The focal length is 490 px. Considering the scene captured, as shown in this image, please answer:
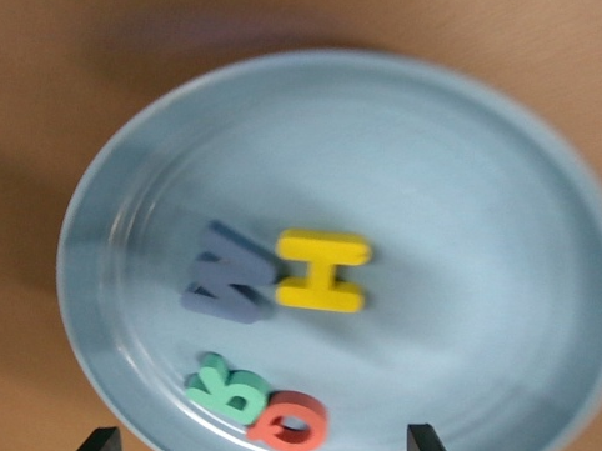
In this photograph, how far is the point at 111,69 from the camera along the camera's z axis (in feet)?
0.523

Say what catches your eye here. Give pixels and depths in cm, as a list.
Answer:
- blue plate [496, 205]: 15.8 cm

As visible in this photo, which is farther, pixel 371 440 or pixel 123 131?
pixel 371 440

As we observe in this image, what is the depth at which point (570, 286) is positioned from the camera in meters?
0.164

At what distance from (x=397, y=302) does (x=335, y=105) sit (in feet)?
0.257

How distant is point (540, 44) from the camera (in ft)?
0.467

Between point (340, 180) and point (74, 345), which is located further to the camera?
point (74, 345)

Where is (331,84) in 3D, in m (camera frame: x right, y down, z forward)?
(0.009, -0.040, 0.139)

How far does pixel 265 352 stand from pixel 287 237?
0.200ft

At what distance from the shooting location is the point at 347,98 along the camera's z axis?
5.67 inches

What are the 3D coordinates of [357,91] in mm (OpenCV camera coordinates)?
(16, -38, 141)

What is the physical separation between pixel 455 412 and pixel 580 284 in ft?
0.254

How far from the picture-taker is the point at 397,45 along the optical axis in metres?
0.147

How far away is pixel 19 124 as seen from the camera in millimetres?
172

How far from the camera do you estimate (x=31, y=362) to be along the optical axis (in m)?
0.226

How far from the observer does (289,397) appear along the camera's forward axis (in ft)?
0.670

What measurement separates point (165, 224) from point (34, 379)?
0.124 m

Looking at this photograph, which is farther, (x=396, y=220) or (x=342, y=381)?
(x=342, y=381)
